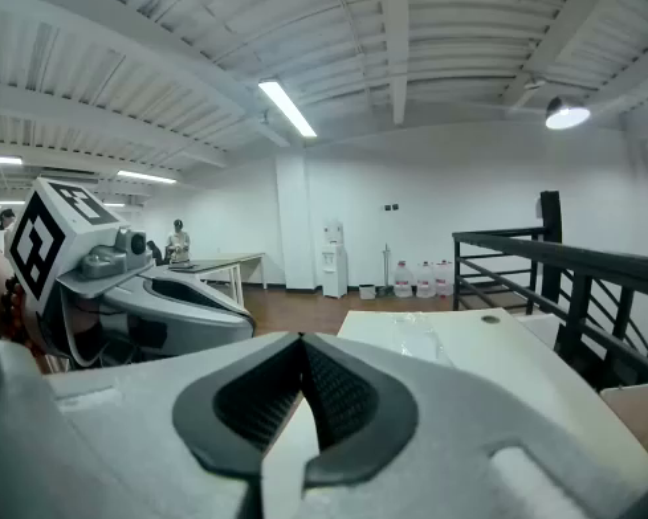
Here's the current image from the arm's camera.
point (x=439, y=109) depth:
2570 millimeters
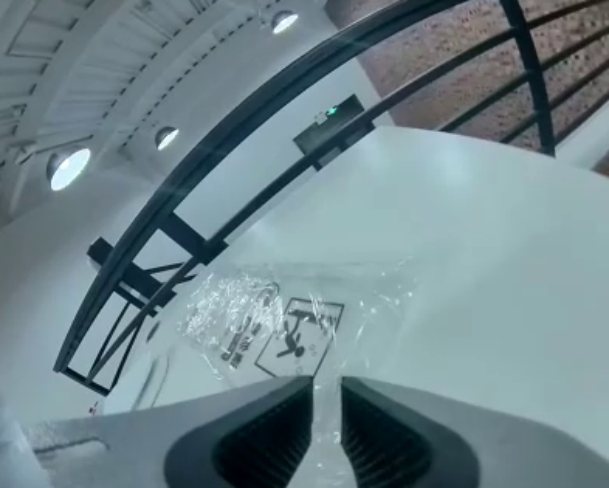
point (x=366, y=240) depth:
211 millimeters
